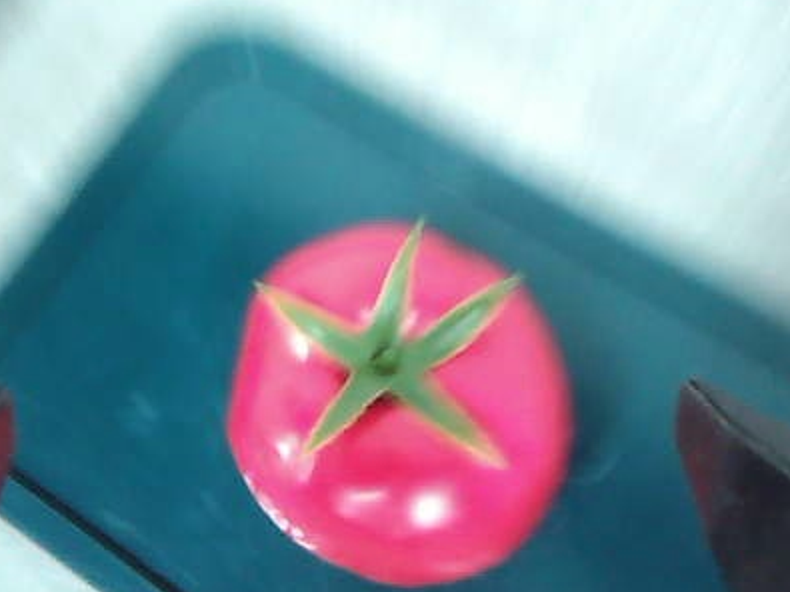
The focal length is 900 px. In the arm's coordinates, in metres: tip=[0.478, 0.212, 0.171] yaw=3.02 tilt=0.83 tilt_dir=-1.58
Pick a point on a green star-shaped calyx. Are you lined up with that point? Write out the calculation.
Green star-shaped calyx: at (389, 353)
Going straight down, the gripper lands at: (385, 485)
Error right in the image ≈ 0.002 m
Error up in the image ≈ 0.025 m
Image right, in the arm's axes = (cos(yaw), sin(yaw)) = (cos(3.02), sin(3.02)) = (-0.993, 0.121)
Image up, in the arm's axes = (-sin(yaw), cos(yaw)) = (-0.121, -0.993)
Move = error right × image right + error up × image up = 0.002 × (-0.993, 0.121) + 0.025 × (-0.121, -0.993) = (-0.005, -0.025) m
Goal = tip + move = (0.478, 0.212) + (-0.005, -0.025) = (0.473, 0.187) m
Length of the move = √((-0.005)² + (-0.025)²) = 0.025 m
Lined up (within 0.02 m)? 0.025 ≥ 0.02, so no
